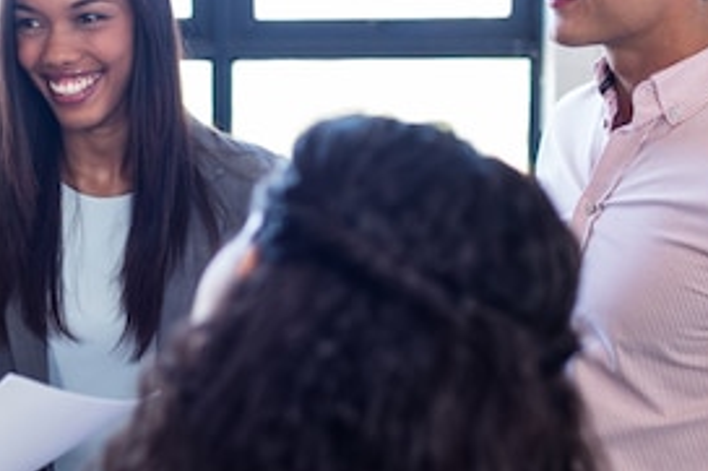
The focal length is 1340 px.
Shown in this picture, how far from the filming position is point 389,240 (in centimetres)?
72

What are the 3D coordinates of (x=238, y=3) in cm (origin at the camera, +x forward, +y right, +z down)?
(331, -29, -58)

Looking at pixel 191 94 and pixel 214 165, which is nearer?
pixel 214 165

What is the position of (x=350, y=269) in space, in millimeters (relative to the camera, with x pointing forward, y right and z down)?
(718, -2, 18)

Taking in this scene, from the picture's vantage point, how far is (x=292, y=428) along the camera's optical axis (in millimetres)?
713

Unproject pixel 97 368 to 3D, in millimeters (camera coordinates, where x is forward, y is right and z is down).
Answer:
(1686, -324, 169)

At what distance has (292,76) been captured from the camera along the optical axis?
336cm

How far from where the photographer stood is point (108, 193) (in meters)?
1.77

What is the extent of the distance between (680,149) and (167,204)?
635 mm

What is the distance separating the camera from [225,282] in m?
0.76

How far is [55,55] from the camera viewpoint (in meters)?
1.69

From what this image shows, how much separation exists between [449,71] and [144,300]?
71.1 inches

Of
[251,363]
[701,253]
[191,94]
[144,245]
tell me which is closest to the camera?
[251,363]

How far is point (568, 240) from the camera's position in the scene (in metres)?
0.79

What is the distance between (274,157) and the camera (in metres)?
1.87

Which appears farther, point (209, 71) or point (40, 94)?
point (209, 71)

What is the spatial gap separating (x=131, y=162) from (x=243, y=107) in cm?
161

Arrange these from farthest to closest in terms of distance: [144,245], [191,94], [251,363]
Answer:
[191,94]
[144,245]
[251,363]

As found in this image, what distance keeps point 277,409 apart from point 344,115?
183 mm

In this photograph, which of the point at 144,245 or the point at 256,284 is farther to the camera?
the point at 144,245

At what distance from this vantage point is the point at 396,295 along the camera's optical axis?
0.72m

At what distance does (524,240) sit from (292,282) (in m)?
0.13

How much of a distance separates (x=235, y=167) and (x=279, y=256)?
108 centimetres
